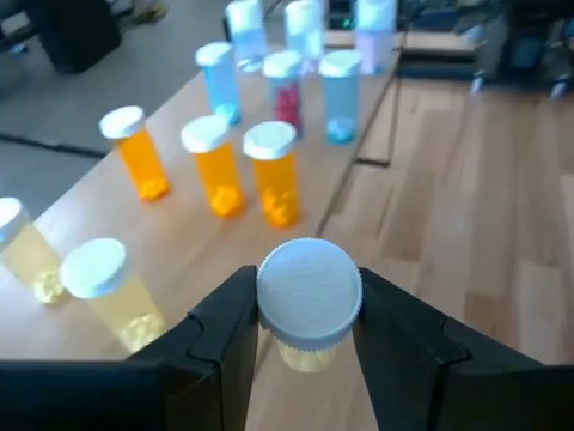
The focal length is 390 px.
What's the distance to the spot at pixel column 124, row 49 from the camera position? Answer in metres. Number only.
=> 3.17
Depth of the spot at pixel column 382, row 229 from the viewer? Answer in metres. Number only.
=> 0.43
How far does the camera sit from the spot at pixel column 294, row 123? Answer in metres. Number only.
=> 0.30
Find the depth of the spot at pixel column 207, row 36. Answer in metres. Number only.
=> 3.15
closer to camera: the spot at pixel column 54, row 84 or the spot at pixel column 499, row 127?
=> spot at pixel column 499, row 127
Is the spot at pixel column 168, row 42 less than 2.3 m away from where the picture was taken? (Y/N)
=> N
